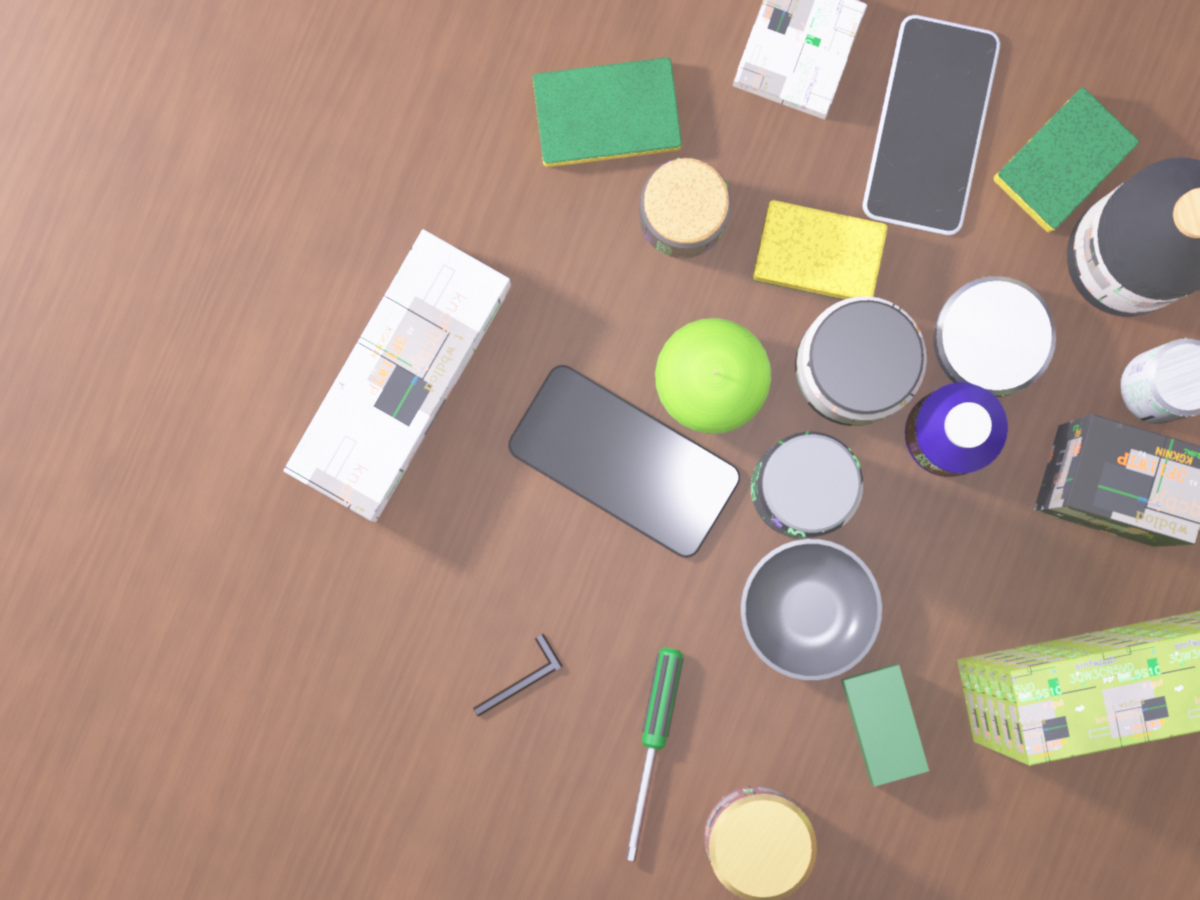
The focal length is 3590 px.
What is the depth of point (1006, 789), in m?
2.569
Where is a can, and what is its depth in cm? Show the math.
Position in the image: (760, 843)
Edge pixels: (718, 803), (800, 885)
Size in pixels = √((800 - 718)² + (885 - 803)²) = 116 px
True size ≈ 8.2 cm
Depth = focal length · true size / size in pixels = 3590 · 8.2 / 116 = 253.8 cm
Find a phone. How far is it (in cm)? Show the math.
Position in the image: (624, 461)
Edge pixels: (530, 405), (718, 517)
Size in pixels = √((718 - 530)² + (517 - 405)²) = 219 px
True size ≈ 15.7 cm
Depth = focal length · true size / size in pixels = 3590 · 15.7 / 219 = 257.4 cm
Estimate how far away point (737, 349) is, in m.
2.510
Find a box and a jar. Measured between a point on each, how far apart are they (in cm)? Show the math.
Box: at (398, 376), depth ≈ 251.0 cm
Jar: at (860, 361), depth ≈ 245.5 cm
Gap across the image ≈ 32.0 cm
Depth gap = 251.0 - 245.5 = 5.5 cm
Distance = √(gap across the image² + depth gap²) = √(32.0² + 5.5²) = 32.5 cm
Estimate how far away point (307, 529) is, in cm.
257.4
